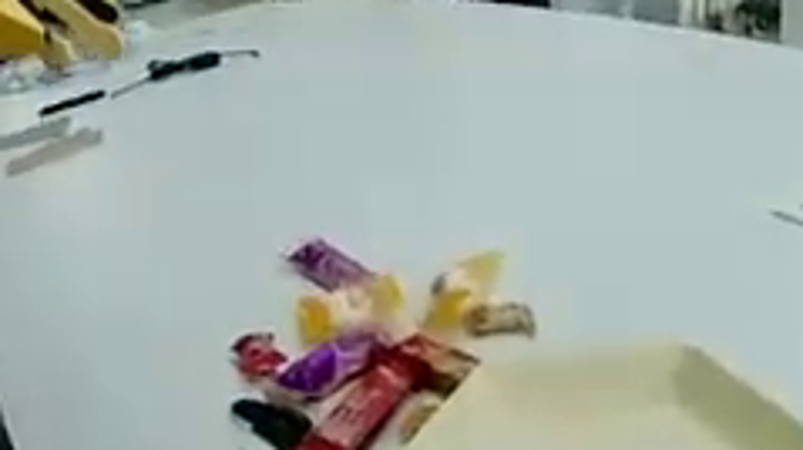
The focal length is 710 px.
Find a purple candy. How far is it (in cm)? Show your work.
Pixel: (327, 367)
Endpoints: (285, 394), (372, 336)
Span in the image = sqrt((372 - 285)**2 + (394 - 336)**2) = 105 px
Physical span ~ 6.3 cm
Distance = focal length * physical span / span in the image = 710 * 6.3 / 105 = 42.6 cm
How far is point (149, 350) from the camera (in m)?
0.46
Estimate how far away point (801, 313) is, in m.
0.42
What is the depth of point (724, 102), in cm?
83.3
